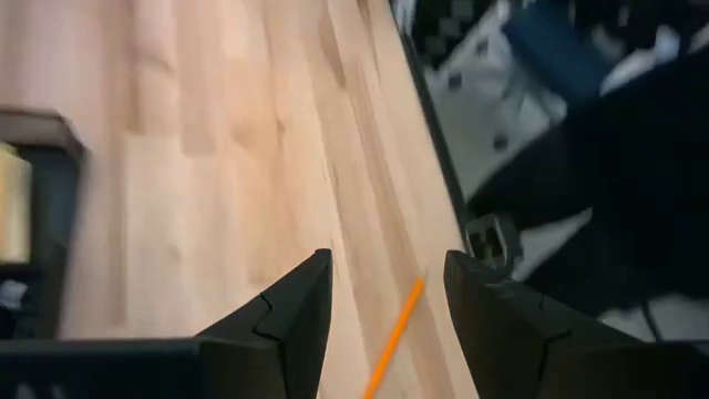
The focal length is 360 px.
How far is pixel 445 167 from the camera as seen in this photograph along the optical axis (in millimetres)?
421

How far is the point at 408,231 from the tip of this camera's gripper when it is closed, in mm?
264

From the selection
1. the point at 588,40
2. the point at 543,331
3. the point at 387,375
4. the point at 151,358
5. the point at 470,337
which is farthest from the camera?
the point at 588,40

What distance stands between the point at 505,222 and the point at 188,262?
0.961 ft

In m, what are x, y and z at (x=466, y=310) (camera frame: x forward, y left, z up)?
(0.089, -0.027, -0.027)

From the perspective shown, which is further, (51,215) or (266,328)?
(51,215)

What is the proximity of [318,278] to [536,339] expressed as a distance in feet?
0.150

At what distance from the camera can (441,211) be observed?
0.397 meters

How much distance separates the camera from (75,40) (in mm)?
310

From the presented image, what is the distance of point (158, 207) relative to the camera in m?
0.287

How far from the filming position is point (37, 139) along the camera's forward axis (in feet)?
0.850

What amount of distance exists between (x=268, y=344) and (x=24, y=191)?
0.913 ft

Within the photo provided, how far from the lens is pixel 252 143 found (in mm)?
339

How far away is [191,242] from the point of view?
0.288 metres

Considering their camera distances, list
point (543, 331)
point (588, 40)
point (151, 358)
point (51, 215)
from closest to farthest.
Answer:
point (151, 358), point (543, 331), point (51, 215), point (588, 40)

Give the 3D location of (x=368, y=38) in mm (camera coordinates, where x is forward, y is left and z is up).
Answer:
(454, -14, 208)

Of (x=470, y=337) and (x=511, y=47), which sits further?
(x=511, y=47)

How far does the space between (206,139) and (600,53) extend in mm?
1861

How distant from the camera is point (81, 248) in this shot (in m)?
0.257

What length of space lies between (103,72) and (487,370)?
1.219 ft

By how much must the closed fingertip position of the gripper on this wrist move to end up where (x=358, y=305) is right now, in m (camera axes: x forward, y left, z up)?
(0.212, 0.009, -0.073)

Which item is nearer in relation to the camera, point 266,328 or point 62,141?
point 266,328

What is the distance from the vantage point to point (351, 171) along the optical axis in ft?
1.217

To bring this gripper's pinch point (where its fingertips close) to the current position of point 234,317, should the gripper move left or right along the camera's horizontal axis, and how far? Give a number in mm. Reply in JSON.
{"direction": "left", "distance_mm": 32}

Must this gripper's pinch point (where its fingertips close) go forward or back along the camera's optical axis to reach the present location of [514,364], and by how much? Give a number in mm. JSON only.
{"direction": "back", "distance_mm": 41}

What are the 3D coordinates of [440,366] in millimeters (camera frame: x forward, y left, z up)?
(330, -76, -151)

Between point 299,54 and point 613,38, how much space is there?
1730 mm
